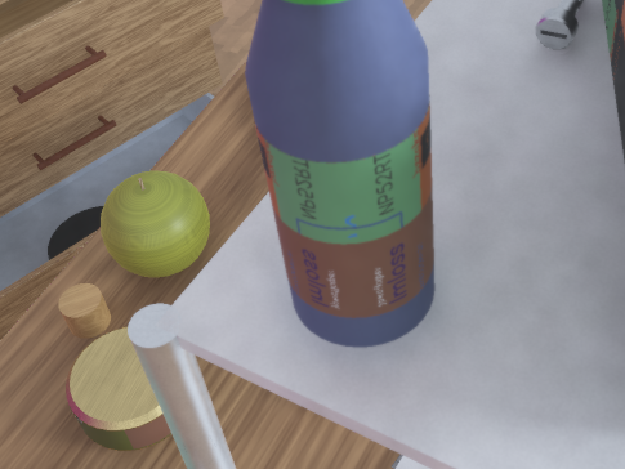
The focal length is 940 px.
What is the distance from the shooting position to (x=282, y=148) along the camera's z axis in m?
0.232

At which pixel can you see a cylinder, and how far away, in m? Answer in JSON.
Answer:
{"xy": [84, 311], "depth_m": 0.688}

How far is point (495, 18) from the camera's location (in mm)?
389

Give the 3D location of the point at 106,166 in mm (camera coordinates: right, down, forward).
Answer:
(-392, -129, 1788)

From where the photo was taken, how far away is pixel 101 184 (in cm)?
175.6

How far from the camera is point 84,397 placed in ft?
2.054

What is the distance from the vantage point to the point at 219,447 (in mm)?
350

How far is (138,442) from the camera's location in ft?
2.046

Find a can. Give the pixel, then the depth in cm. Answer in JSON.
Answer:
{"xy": [115, 396], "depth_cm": 62.4}

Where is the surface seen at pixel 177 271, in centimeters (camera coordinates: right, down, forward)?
(-10.3, 2.8, 71.4)

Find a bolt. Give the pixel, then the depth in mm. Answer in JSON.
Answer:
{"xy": [562, 18], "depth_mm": 359}

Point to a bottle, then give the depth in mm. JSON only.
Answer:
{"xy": [342, 114], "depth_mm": 218}

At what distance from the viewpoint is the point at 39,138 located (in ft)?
4.783

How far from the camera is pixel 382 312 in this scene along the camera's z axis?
274mm
